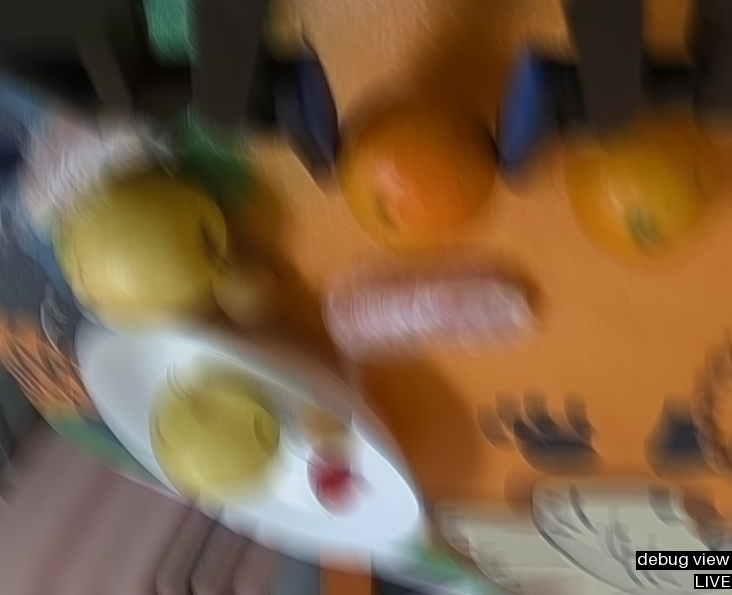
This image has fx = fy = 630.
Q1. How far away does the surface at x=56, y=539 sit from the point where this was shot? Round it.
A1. Approx. 1.63 m

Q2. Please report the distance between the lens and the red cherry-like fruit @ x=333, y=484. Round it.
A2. Approx. 0.33 m

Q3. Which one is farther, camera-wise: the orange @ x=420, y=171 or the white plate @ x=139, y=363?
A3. The white plate

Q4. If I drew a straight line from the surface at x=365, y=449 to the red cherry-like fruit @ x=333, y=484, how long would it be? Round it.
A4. Approx. 0.03 m

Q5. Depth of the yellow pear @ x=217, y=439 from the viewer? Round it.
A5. Approx. 0.29 m

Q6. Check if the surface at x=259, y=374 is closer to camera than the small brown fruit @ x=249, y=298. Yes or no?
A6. No

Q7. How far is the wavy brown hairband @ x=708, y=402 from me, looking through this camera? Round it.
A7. Approx. 0.21 m

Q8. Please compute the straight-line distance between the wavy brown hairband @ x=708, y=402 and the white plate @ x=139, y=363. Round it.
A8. Approx. 0.29 m

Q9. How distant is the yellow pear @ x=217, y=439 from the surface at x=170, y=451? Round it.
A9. Approx. 0.03 m

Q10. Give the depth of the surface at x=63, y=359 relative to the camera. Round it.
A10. Approx. 0.43 m

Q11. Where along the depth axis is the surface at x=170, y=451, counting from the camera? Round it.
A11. Approx. 0.30 m

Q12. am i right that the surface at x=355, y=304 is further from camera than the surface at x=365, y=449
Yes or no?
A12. No

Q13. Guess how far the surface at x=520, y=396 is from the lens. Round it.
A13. Approx. 0.26 m

